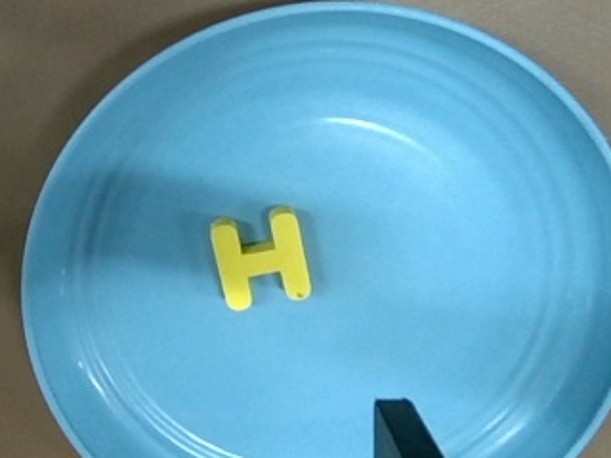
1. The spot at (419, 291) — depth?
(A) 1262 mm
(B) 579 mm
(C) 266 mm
(C)
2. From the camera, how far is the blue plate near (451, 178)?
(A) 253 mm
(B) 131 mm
(A)
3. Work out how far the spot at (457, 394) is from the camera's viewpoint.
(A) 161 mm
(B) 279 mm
(B)
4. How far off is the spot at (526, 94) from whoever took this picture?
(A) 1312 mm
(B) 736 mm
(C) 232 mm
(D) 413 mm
(C)
